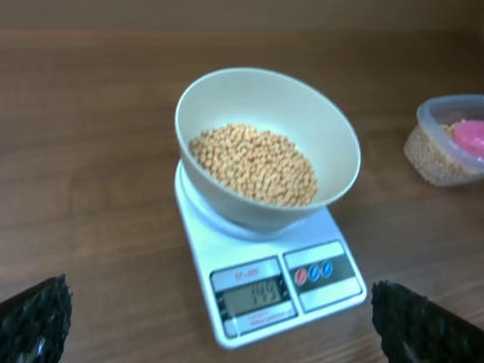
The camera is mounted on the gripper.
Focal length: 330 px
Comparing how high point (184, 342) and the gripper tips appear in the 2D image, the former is lower.
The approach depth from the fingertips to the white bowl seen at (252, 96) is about 284 mm.
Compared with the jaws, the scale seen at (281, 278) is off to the right.
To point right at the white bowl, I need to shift 24 mm right and 1 mm up.
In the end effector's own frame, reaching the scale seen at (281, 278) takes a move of 47 mm right, 136 mm down and 156 mm forward.
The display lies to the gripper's right.
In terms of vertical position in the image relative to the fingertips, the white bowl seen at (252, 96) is further up.
